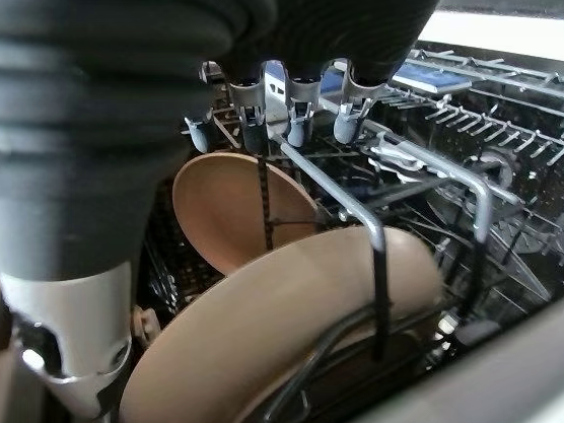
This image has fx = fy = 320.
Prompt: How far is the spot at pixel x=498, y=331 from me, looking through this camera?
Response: roughly 13.0 centimetres

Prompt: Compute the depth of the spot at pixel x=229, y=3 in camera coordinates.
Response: roughly 5.5 centimetres

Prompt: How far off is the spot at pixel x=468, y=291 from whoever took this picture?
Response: roughly 16.9 centimetres

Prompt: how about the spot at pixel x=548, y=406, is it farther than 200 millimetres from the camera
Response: no

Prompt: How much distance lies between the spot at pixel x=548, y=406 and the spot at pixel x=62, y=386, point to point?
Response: roughly 14.6 centimetres

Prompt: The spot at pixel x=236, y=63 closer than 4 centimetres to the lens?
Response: no

